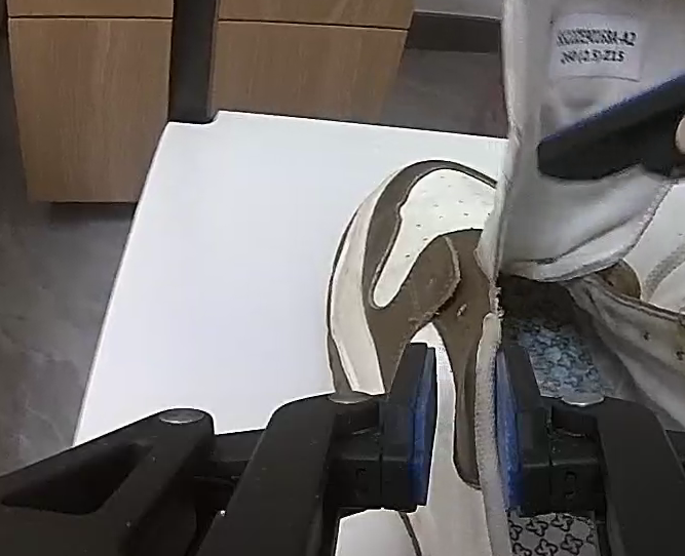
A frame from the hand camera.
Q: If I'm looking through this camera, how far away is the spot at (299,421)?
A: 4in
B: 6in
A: A
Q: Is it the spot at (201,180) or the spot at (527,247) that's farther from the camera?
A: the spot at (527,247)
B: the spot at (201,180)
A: B
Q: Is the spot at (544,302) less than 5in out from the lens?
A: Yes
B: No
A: B
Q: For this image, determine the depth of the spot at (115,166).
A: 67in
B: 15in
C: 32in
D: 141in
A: C
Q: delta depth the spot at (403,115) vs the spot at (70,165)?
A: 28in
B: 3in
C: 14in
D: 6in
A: C
